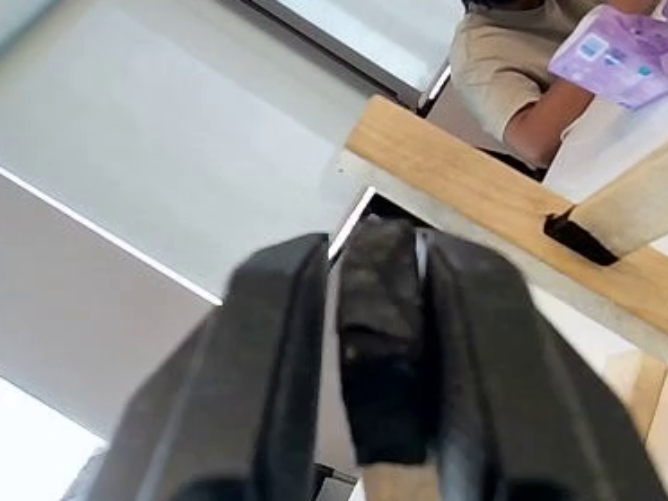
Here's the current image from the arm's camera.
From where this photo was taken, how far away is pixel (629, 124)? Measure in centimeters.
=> about 63.6 centimeters
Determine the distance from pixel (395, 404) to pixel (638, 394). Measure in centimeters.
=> about 31.6 centimeters
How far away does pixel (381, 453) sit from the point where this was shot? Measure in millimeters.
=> about 82 millimeters
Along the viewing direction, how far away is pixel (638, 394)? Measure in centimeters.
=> about 33.0 centimeters
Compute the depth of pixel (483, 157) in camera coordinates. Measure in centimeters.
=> about 22.0 centimeters
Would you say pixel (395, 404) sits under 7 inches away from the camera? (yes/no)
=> yes
